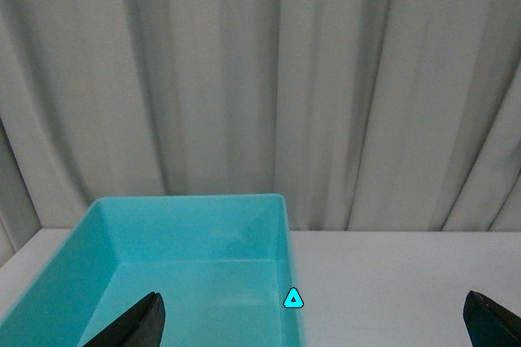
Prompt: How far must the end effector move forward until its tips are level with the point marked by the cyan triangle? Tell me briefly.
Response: Something like 0.158 metres.

